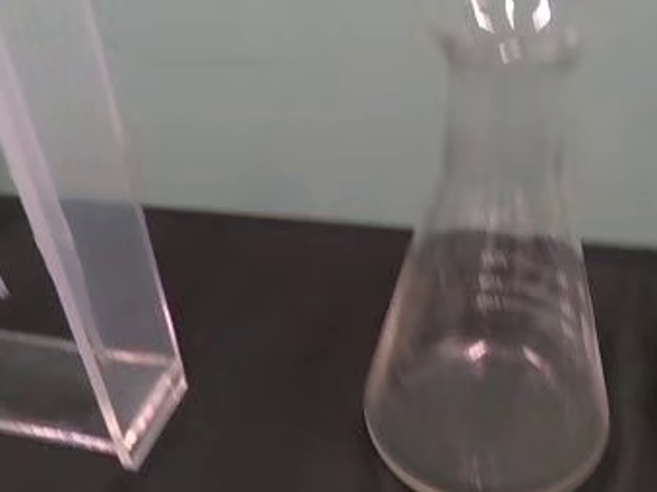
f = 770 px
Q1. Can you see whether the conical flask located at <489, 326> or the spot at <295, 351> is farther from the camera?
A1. The spot at <295, 351> is the farther one.

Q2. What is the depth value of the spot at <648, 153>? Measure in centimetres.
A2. It's 57.4cm away.

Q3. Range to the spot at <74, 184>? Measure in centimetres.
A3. Somewhere near 22.1cm.

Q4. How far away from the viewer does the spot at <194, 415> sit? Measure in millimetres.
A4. Approximately 285mm.

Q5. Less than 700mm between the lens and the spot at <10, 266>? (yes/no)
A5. Yes.

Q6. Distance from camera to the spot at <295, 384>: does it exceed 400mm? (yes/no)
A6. No.

